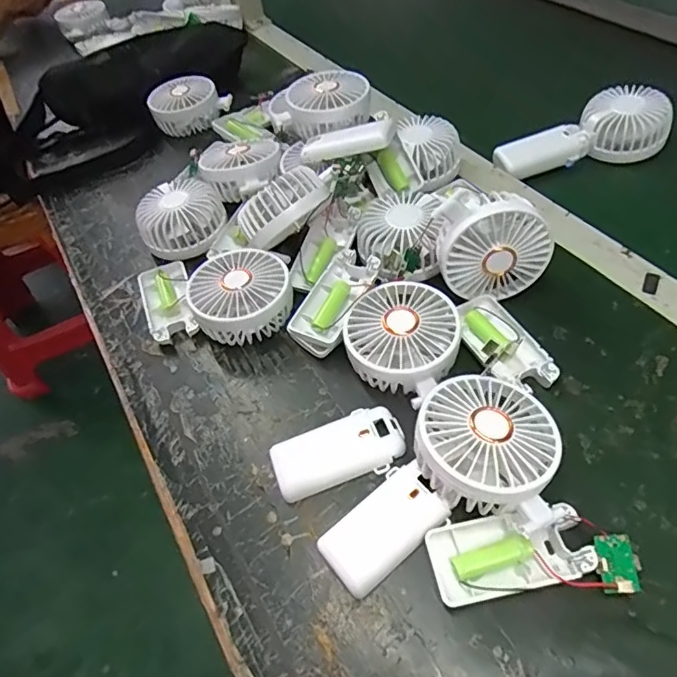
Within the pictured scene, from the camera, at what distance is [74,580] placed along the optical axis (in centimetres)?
116.1

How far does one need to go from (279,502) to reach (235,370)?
12.6cm

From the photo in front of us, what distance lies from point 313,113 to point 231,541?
0.41 meters

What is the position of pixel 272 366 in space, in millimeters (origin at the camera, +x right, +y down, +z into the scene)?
(-56, 23, 440)

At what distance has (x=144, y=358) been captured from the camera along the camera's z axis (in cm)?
46.4

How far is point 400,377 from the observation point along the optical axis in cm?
37.3

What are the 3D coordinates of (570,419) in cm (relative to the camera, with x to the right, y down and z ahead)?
(16.6, 5.8, 37.3)

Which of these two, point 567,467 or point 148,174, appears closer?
point 567,467

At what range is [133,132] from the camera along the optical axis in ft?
2.27

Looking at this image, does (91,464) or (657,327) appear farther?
(91,464)

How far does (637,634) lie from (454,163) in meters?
0.43

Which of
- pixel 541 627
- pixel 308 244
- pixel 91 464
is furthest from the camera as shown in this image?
pixel 91 464

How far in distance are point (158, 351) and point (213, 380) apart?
0.07 meters

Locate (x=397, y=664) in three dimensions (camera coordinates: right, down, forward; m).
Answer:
(0.034, 0.184, 0.294)

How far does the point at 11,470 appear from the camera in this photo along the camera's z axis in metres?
1.31

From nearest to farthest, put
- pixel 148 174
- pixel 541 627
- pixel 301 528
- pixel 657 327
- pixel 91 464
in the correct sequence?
1. pixel 541 627
2. pixel 301 528
3. pixel 657 327
4. pixel 148 174
5. pixel 91 464

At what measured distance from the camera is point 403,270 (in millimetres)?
426

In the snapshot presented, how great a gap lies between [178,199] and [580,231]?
39.8 centimetres

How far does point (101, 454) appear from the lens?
1296mm

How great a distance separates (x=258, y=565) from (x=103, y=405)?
1.33 metres

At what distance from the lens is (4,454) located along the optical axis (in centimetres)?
133.7

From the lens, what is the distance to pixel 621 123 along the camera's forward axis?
551 mm

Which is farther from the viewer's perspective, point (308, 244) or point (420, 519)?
point (308, 244)
